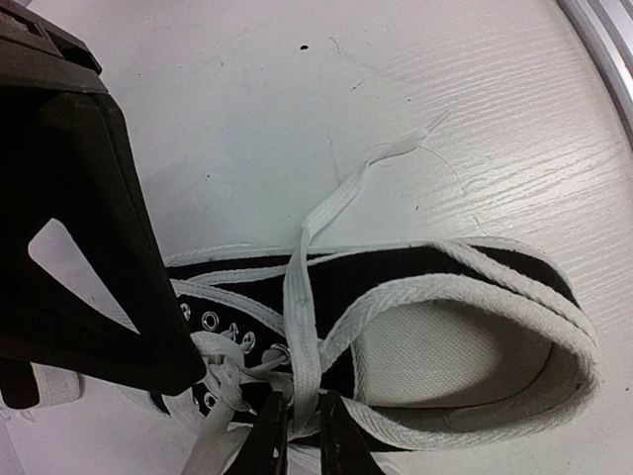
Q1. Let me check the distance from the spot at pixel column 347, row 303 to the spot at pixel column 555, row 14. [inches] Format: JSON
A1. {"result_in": 8.3}

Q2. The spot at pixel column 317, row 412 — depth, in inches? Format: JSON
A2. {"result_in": 3.7}

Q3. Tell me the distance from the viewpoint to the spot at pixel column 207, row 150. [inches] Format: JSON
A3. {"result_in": 7.7}

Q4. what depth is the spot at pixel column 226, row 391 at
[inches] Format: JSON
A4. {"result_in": 4.5}

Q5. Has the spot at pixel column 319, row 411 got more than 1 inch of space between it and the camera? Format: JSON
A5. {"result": true}

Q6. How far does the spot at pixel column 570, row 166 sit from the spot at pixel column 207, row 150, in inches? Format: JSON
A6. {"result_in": 8.1}

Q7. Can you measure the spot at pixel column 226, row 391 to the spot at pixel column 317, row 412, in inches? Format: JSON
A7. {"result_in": 1.6}

